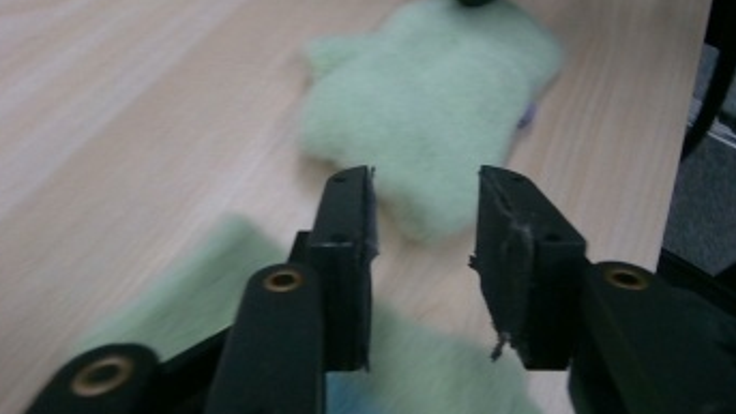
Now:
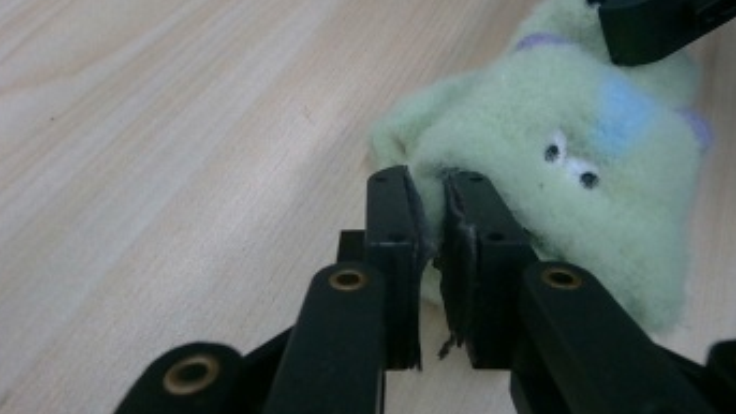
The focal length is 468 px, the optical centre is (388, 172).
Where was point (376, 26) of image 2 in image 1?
out of view
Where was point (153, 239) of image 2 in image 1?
[112, 131]
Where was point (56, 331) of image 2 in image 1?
[25, 195]
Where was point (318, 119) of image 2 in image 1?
[263, 48]
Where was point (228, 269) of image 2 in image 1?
[174, 157]
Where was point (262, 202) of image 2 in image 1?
[209, 109]
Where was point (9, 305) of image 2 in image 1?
out of view
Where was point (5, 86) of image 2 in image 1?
out of view
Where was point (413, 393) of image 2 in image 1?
hidden
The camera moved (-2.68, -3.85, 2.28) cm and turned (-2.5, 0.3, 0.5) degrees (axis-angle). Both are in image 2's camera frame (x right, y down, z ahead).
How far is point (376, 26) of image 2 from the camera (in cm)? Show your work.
Same point in image 1: out of view, so can't triangulate
Depth ≈ 18.0 cm
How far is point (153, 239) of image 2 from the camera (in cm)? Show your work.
Same point in image 1: (112, 131)
Lens distortion: small
Without the rotation = (112, 131) rotated by (2.5, -0.3, -0.5) degrees = (107, 113)
Parallax in y = 113 - 239 = -126 px
Pixels from centre = 113 - 172 = -59 px
Depth = (focal length * move down - pixels from centre * move ahead) / parallax = (468 * (-3.85) - (-59) * 2.28) / (-126) = (-1801.8 - (-134.52)) / (-126) = -1667.28 / (-126) = 13.2 cm
